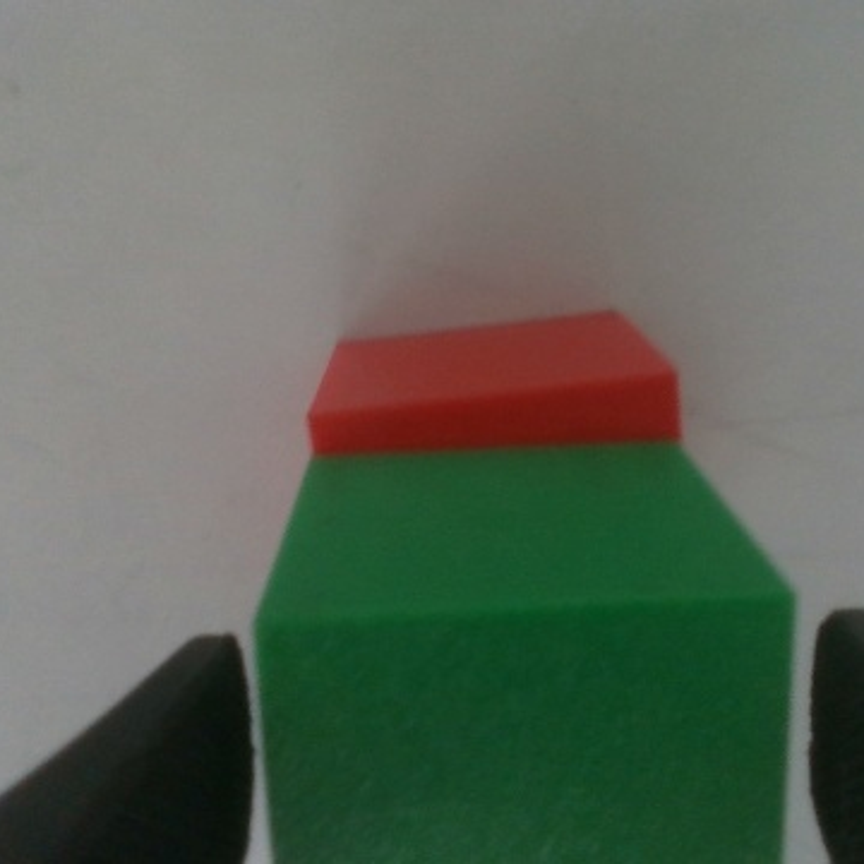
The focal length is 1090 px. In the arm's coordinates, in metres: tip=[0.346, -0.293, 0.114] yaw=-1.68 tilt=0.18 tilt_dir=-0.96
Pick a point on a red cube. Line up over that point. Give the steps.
Red cube: at (490, 382)
Going straight down, the gripper lands at: (544, 715)
Offset right in the image ≈ 0.001 m
Offset up in the image ≈ 0.027 m
Image right, in the arm's axes = (cos(yaw), sin(yaw)) = (cos(-1.68), sin(-1.68)) = (-0.109, -0.994)
Image up, in the arm's axes = (-sin(yaw), cos(yaw)) = (0.994, -0.109)
Move = offset right × image right + offset up × image up = 0.001 × (-0.109, -0.994) + 0.027 × (0.994, -0.109) = (0.027, -0.004) m
New position = tip + move = (0.346, -0.293) + (0.027, -0.004) = (0.373, -0.297) m
Length of the move = √(0.027² + (-0.004)²) = 0.027 m
Lined up already (within 0.02 m)? 0.027 ≥ 0.02, so no
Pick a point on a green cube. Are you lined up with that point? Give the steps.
Green cube: at (526, 649)
Going straight down, the gripper lands at: (544, 715)
Offset right in the image ≈ -0.004 m
Offset up in the image ≈ 0.017 m
Image right, in the arm's axes = (cos(yaw), sin(yaw)) = (cos(-1.68), sin(-1.68)) = (-0.109, -0.994)
Image up, in the arm's axes = (-sin(yaw), cos(yaw)) = (0.994, -0.109)
Move = offset right × image right + offset up × image up = -0.004 × (-0.109, -0.994) + 0.017 × (0.994, -0.109) = (0.017, 0.002) m
New position = tip + move = (0.346, -0.293) + (0.017, 0.002) = (0.363, -0.291) m
Length of the move = √(0.017² + 0.002²) = 0.017 m
Lined up (within 0.02 m)? 0.017 < 0.02, so yes
